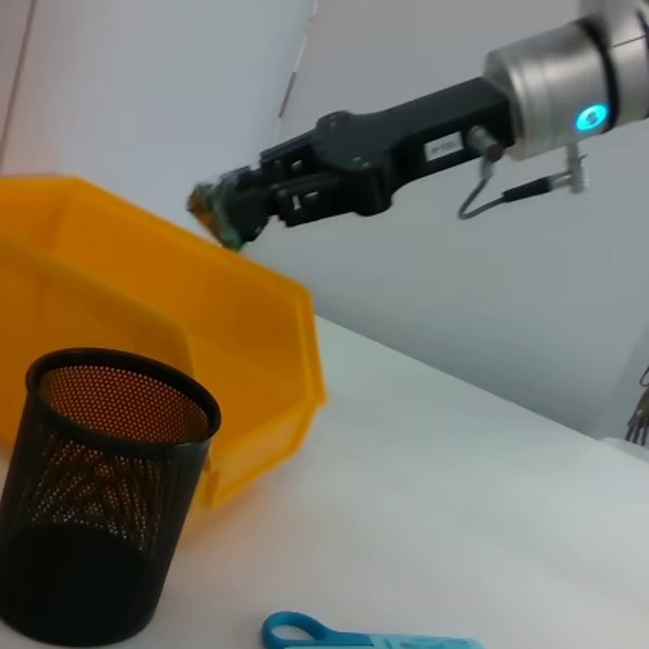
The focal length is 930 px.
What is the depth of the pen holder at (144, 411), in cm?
40.2
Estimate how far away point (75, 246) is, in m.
0.601
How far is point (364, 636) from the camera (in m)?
0.453
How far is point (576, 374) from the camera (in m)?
0.865
